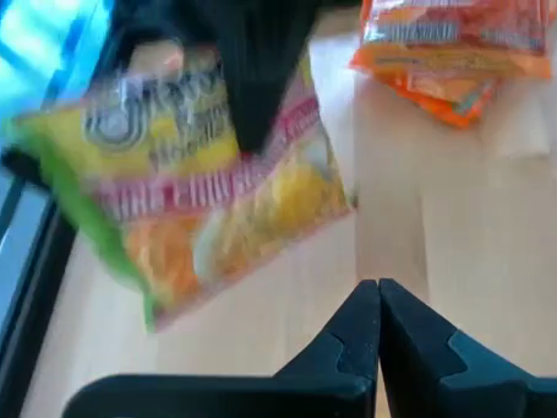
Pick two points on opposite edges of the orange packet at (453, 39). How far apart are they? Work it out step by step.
Actual span ~ 12.1 cm
Opposite edges: (361, 39), (545, 39)
Span in pixels = 545 - 361 = 184 px
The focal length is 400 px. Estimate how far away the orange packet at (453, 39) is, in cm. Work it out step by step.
Depth = focal length * actual span / span in pixels = 400 * 12.1 / 184 = 26.3 cm
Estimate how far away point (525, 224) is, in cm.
25.5
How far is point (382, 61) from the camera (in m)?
0.287
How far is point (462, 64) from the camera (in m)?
0.276
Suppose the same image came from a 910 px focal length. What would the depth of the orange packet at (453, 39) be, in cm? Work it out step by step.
Depth = focal length * actual span / span in pixels = 910 * 12.1 / 184 = 59.8 cm
